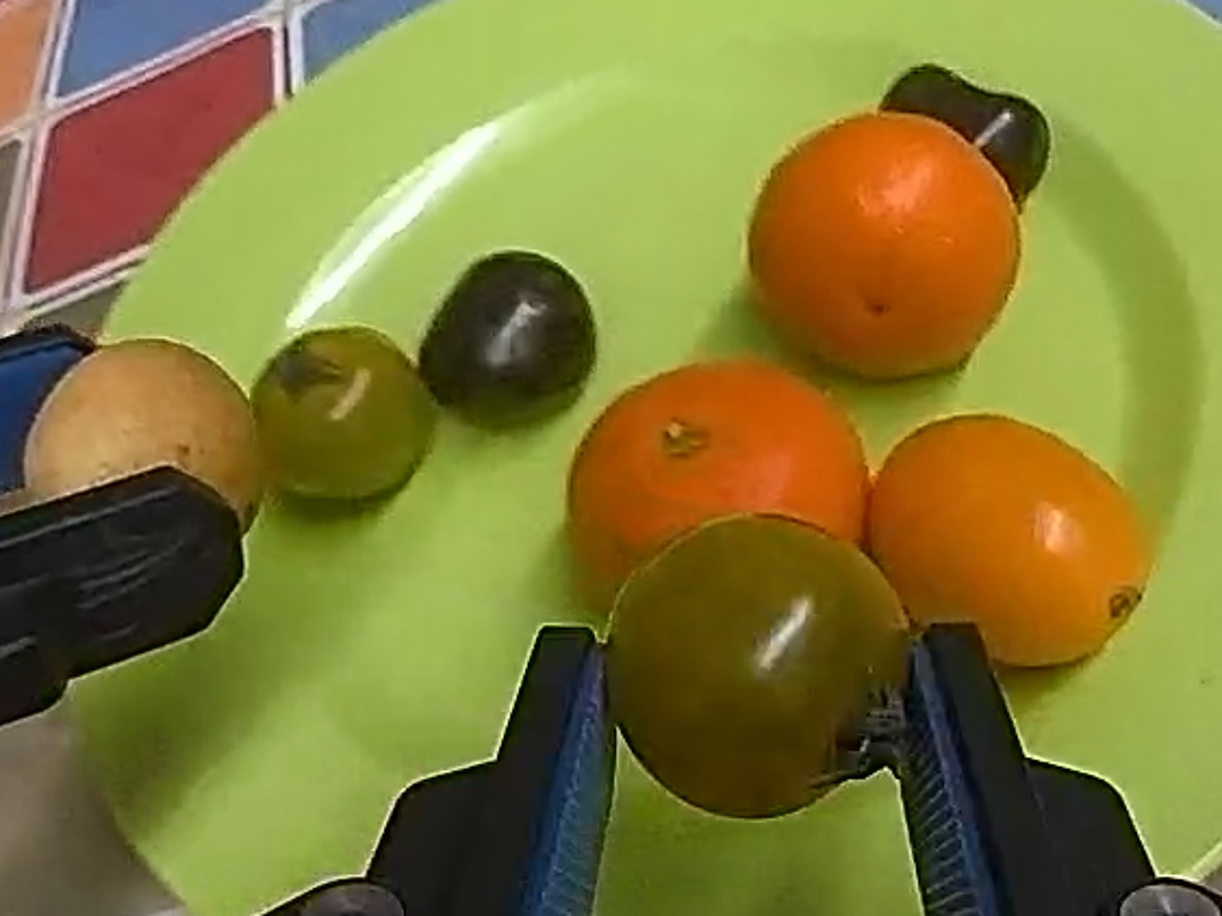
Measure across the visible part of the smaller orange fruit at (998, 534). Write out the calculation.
Physical size: about 3.7 cm
Opposite edges: (874, 469), (1136, 607)
Size in pixels = sqrt((1136 - 874)^2 + (607 - 469)^2) = 296 px
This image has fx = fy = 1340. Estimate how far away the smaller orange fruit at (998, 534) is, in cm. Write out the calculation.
Distance from the camera = focal length * physical size / size in pixels = 1340 * 3.7 / 296 = 16.8 cm
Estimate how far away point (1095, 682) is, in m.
0.16
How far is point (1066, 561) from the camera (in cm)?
15.6
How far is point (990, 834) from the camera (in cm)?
8.9
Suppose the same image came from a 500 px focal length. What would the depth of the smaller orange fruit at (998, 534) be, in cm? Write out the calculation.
Distance from the camera = focal length * physical size / size in pixels = 500 * 3.7 / 296 = 6.2 cm
